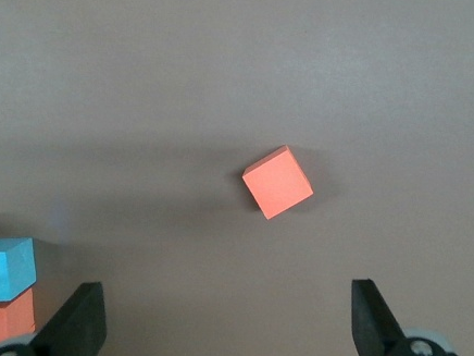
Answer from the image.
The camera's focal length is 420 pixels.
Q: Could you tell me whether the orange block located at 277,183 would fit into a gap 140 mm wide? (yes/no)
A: Yes
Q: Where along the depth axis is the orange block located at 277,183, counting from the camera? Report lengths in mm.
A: The camera sees the orange block located at 277,183 at a depth of 486 mm.
